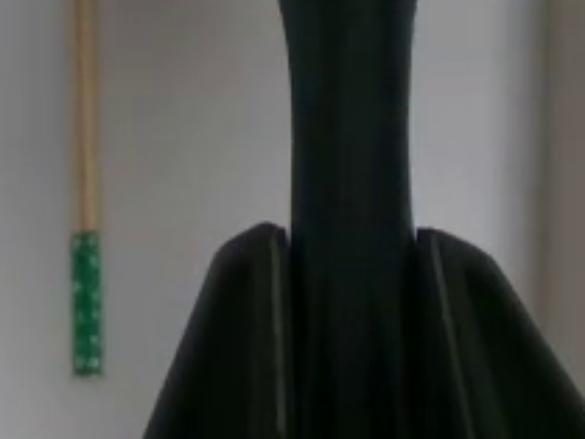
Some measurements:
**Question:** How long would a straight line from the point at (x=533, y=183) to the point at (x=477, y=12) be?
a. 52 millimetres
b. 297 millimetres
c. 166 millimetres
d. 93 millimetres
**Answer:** d. 93 millimetres

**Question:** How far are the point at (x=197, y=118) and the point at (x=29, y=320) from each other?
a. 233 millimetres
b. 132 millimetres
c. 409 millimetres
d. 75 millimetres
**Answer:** b. 132 millimetres

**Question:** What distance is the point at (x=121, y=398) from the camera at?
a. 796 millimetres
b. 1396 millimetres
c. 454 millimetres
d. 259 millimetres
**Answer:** c. 454 millimetres

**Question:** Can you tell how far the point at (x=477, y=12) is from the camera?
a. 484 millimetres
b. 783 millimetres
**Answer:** a. 484 millimetres

